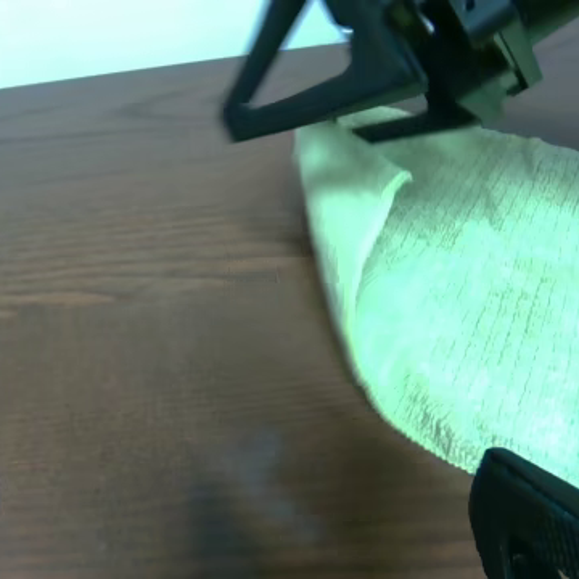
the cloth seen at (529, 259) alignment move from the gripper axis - right by 18.3 centimetres; down by 5.0 centimetres
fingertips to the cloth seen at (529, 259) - 29.2 centimetres
